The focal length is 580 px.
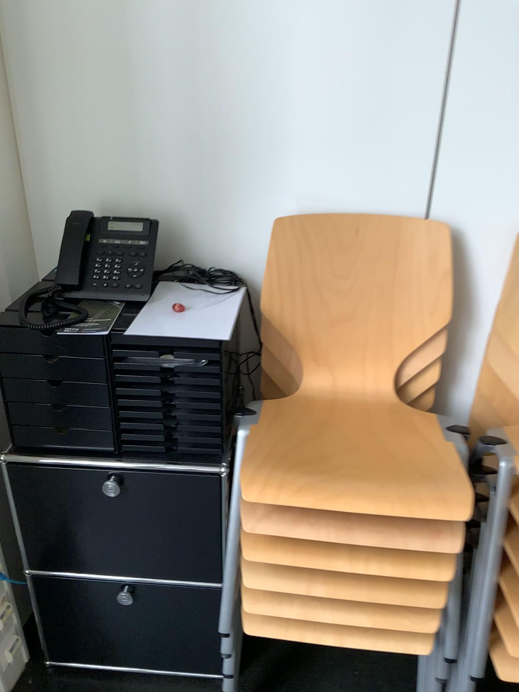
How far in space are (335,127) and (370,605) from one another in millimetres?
1021

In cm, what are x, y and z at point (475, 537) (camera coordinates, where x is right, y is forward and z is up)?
(45, 120, -42)

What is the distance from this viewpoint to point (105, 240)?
1.37 metres

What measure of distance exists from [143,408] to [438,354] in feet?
2.29

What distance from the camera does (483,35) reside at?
1.16m

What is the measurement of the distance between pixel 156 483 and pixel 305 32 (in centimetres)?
103

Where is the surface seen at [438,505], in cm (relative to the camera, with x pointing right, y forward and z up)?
(32, 102, -30)

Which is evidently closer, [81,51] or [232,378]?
[81,51]

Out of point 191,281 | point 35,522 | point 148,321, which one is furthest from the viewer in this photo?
point 35,522

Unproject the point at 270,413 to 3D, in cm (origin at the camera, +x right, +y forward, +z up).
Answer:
(3, 128, -17)

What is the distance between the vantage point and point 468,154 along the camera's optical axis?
1.26 metres

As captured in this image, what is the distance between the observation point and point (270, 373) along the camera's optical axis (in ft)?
4.74

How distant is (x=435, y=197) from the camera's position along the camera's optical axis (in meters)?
1.31

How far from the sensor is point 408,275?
1315mm

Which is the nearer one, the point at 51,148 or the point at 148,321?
the point at 148,321

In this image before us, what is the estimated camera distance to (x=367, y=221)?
4.34 ft

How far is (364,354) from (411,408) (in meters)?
0.17

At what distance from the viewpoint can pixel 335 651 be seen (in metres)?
1.67

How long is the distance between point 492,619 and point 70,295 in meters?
1.13

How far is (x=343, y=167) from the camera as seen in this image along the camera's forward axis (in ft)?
4.33

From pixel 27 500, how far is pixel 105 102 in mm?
1027

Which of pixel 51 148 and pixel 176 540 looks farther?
pixel 51 148

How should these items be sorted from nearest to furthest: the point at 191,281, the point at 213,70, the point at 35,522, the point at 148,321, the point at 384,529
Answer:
the point at 384,529 < the point at 148,321 < the point at 213,70 < the point at 191,281 < the point at 35,522
